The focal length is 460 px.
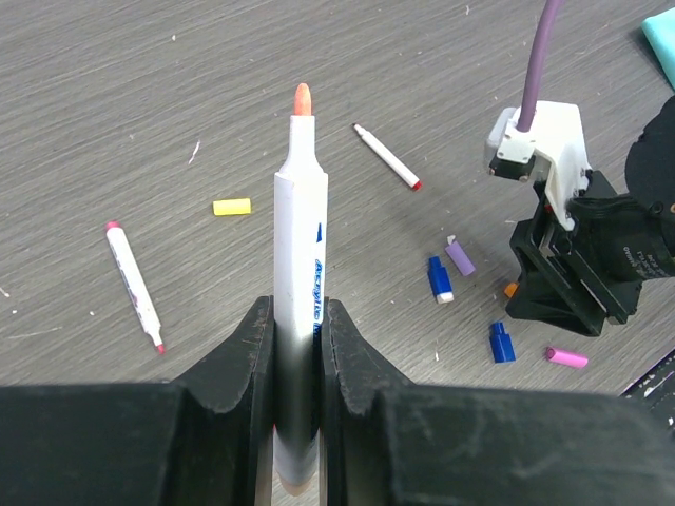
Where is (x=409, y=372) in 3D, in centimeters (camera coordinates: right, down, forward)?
(5.8, 9.7, 37.5)

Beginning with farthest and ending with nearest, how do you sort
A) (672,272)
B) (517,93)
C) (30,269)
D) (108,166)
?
(517,93) > (108,166) > (30,269) > (672,272)

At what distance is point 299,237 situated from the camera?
103 millimetres

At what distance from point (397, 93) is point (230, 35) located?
0.172 metres

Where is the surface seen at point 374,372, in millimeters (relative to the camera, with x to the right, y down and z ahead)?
(7, 22, 85)

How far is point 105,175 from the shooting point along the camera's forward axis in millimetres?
367

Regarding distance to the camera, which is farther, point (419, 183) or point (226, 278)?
point (419, 183)

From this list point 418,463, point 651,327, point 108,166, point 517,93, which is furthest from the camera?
point 517,93

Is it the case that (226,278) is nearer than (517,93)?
Yes

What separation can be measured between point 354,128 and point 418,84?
0.090 meters

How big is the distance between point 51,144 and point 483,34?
1.465 feet

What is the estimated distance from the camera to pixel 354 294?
385 millimetres

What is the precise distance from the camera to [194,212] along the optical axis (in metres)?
0.374

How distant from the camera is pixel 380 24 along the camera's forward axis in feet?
1.570

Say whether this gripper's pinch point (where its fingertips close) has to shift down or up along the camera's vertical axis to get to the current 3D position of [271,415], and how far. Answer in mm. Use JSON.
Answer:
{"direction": "down", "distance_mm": 23}

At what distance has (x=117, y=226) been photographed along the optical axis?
0.351 metres

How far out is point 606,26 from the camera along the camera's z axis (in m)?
0.549

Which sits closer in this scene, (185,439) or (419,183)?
(185,439)

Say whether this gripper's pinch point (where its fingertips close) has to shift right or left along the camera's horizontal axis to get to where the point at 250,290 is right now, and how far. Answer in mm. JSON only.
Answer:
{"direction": "left", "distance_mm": 56}

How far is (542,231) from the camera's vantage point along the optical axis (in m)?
0.306

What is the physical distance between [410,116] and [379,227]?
12.3 cm

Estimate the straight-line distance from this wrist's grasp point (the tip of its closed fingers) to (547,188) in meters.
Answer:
0.205

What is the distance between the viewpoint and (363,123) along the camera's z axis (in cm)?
43.7

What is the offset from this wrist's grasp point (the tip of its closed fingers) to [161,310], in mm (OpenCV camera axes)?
(-122, 26, 197)

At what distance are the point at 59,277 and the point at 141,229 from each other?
7.2 cm

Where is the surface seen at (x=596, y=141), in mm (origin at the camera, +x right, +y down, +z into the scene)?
(267, -115, 493)

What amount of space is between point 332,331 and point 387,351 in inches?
10.94
